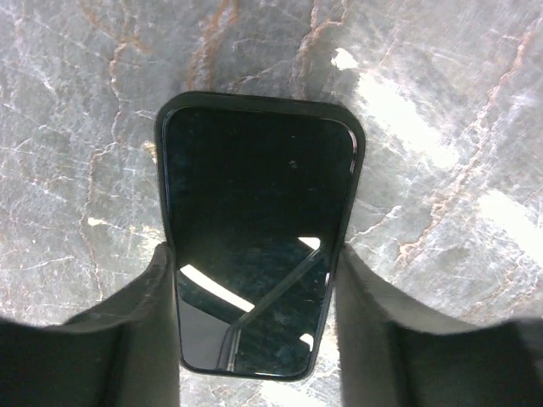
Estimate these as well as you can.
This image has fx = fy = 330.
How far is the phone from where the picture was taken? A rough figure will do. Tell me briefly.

The camera is separated from the phone by 0.13 meters.

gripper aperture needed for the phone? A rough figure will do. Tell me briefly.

To fit around the phone, the fingers should spread 0.08 meters.

